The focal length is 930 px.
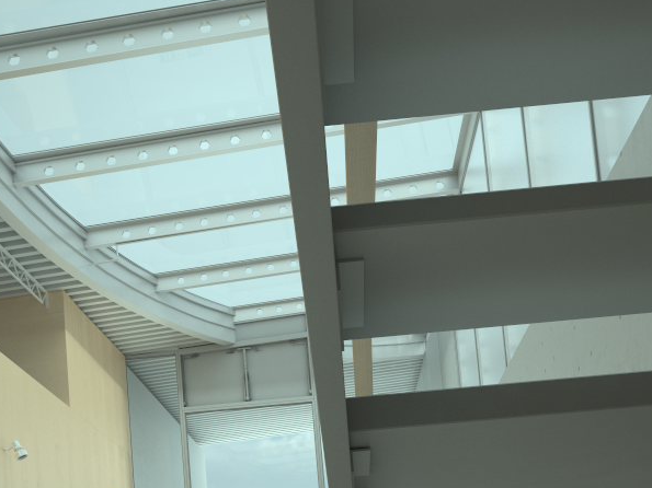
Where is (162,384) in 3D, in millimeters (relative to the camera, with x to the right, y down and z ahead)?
(-2453, 2014, 14108)

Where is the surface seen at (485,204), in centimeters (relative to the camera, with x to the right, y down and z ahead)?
(23, -5, 142)

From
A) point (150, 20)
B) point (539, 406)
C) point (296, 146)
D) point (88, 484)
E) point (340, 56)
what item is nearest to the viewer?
point (296, 146)

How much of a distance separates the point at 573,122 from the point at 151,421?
365 inches

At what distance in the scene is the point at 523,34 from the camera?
1320 millimetres

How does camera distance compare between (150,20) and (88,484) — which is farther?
(88,484)

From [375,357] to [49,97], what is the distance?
6708 mm

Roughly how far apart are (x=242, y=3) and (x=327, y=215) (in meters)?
7.12

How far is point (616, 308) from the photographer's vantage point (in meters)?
1.81

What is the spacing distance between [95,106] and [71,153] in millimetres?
808

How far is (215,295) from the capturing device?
13.9 meters

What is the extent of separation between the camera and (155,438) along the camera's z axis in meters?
13.8

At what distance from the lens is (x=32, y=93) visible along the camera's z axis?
8.80m

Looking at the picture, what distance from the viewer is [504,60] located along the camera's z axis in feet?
4.48

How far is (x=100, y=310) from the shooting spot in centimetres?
1248

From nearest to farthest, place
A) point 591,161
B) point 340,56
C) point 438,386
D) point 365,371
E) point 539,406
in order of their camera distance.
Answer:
point 340,56
point 539,406
point 365,371
point 591,161
point 438,386

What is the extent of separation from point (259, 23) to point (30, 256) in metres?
4.07

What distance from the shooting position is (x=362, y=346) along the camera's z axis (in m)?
3.90

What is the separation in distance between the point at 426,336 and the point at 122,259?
4686 mm

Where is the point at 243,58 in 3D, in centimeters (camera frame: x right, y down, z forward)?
(-69, -147, 885)

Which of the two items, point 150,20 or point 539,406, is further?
point 150,20

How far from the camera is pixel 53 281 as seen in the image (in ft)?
37.0

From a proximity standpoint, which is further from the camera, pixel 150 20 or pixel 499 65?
pixel 150 20
